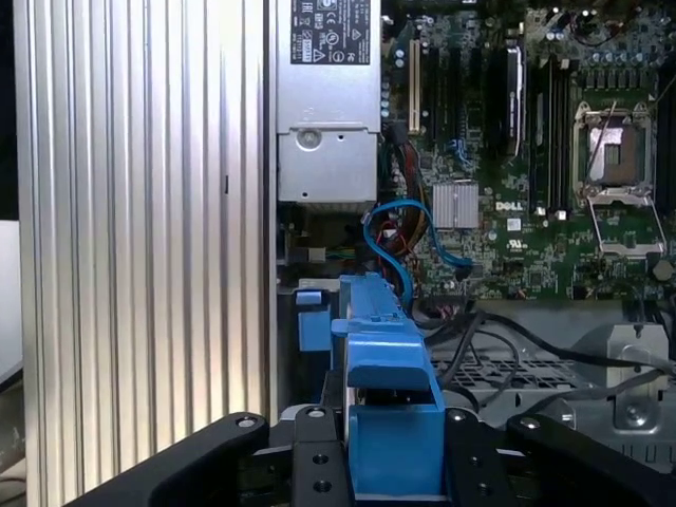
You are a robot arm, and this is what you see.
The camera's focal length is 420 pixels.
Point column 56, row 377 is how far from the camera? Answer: Approximately 43.6 cm.
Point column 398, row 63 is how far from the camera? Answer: Approximately 39.3 cm.
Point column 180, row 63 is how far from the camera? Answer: Approximately 42.5 cm.
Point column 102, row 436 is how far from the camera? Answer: Approximately 43.6 cm.
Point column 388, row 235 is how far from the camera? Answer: Approximately 36.9 cm.
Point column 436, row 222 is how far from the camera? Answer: Approximately 40.2 cm.
